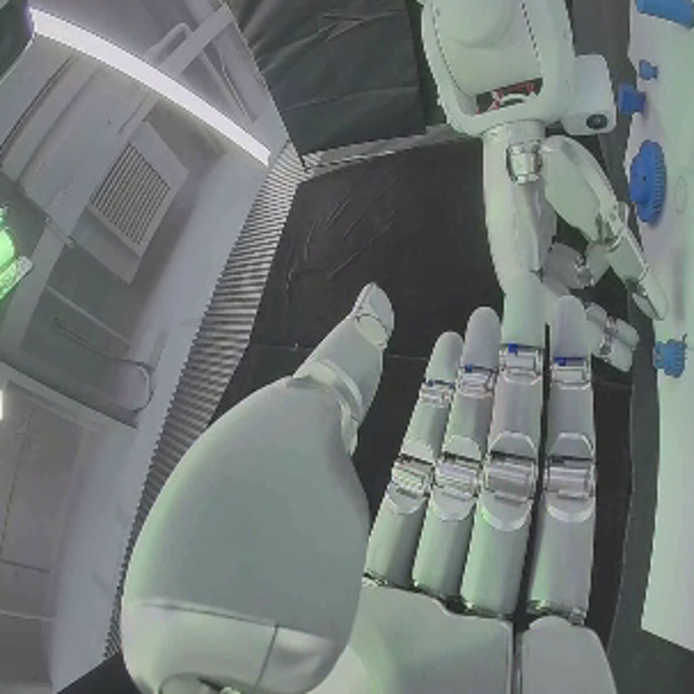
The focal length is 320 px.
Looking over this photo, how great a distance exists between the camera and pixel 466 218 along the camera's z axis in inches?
36.80

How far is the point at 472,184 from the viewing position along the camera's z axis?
3.194 feet

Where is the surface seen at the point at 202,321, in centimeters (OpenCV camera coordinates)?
(-82.4, -13.3, 168.6)

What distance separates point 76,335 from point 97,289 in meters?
0.281

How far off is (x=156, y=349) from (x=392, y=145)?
1723 mm

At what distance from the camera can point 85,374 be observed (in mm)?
1685

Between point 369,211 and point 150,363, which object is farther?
point 150,363

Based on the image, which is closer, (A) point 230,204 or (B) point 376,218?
(B) point 376,218

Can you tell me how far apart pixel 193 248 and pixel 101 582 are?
1915 mm

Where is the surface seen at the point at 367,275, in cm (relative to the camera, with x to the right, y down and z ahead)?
(6.9, -19.4, 105.4)

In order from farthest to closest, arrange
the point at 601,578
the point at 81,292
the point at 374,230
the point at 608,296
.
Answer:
the point at 81,292, the point at 374,230, the point at 608,296, the point at 601,578

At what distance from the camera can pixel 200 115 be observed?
1355 millimetres

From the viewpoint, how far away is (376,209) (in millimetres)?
1146

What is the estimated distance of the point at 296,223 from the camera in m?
1.390

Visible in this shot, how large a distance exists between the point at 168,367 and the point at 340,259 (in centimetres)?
132.8

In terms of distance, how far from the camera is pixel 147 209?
188.8 centimetres

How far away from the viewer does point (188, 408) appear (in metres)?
1.499

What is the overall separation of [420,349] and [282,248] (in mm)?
801

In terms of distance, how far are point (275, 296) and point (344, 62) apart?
0.814 metres

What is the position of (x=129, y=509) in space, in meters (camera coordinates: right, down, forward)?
(-1.328, 0.742, 1.501)

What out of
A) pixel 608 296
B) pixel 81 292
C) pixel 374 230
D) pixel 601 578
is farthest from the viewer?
pixel 81 292

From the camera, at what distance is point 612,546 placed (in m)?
0.467

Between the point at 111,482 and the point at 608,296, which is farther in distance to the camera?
the point at 111,482
